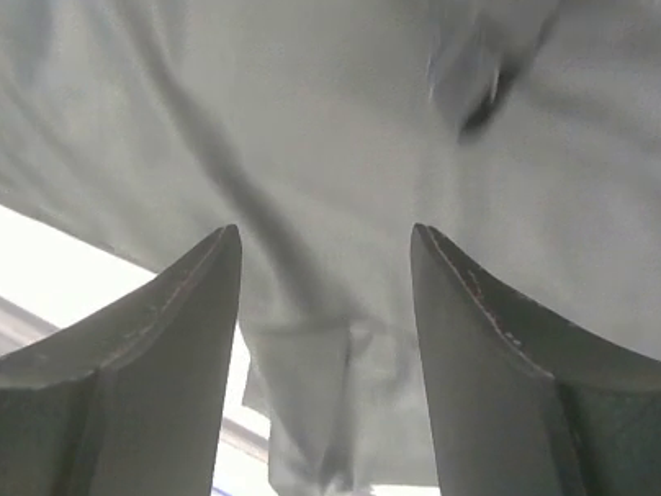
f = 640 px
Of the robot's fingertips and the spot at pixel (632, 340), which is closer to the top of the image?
the robot's fingertips
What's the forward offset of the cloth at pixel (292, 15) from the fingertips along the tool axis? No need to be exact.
8 cm
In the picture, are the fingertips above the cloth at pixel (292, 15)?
no
